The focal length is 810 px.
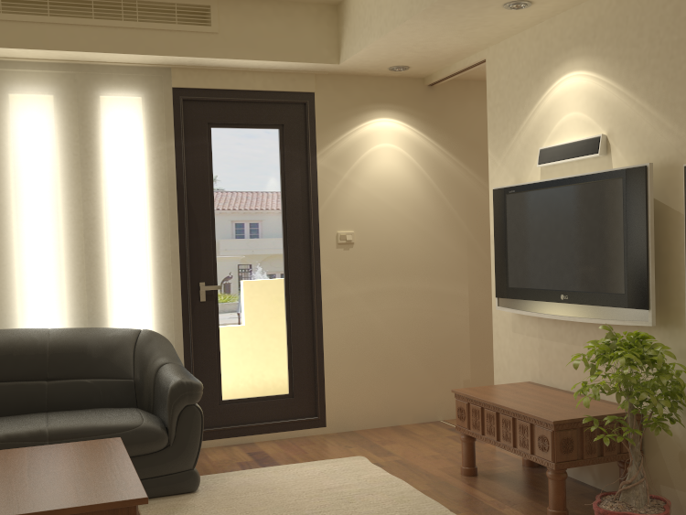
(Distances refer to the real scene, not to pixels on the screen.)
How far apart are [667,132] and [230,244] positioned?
3.00m

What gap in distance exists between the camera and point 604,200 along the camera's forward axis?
4076mm

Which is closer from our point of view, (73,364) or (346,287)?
(73,364)

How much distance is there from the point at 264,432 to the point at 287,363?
51 cm

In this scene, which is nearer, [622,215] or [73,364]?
[622,215]

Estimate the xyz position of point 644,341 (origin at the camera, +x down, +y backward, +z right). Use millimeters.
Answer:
(378, -3644, 1354)

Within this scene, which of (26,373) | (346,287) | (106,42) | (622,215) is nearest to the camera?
(622,215)

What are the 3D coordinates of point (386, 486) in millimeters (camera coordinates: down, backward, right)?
(1283, -4510, 244)

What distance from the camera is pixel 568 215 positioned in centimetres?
435

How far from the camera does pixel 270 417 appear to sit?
5.74 meters

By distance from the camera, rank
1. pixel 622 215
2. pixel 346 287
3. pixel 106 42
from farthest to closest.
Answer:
pixel 346 287, pixel 106 42, pixel 622 215

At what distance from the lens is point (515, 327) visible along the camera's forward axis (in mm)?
5071

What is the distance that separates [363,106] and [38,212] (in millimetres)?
2385

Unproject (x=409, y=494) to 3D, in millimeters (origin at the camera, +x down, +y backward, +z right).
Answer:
(1280, -4344, 359)

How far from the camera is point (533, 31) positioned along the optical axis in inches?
189

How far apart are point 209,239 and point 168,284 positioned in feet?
1.40

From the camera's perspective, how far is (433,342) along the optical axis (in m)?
6.17

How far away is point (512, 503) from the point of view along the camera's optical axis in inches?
163

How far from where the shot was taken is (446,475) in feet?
15.4

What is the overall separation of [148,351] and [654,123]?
3.19 meters

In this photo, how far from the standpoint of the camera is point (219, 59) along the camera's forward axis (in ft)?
17.5

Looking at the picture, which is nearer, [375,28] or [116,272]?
[375,28]

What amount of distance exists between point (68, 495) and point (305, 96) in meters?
3.62
